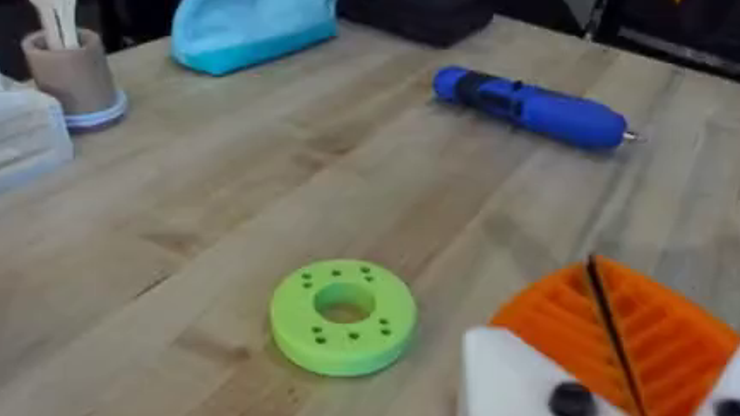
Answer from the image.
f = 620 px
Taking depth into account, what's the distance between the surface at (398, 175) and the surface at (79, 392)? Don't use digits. Twelve inches
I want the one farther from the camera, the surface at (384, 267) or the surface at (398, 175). The surface at (398, 175)
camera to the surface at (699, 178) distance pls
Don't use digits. Twenty-three inches
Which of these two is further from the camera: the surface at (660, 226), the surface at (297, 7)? The surface at (297, 7)
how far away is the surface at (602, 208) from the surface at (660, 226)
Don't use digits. Two inches
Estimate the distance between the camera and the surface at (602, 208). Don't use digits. Twenty-one inches
